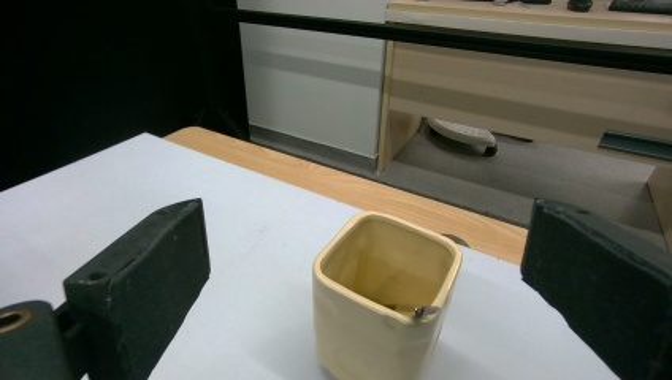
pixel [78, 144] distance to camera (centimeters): 118
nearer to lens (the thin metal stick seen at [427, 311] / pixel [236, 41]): thin metal stick seen at [427, 311]
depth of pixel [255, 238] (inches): 16
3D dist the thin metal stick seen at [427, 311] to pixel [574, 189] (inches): 69
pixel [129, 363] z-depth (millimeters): 62
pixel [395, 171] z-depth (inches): 67
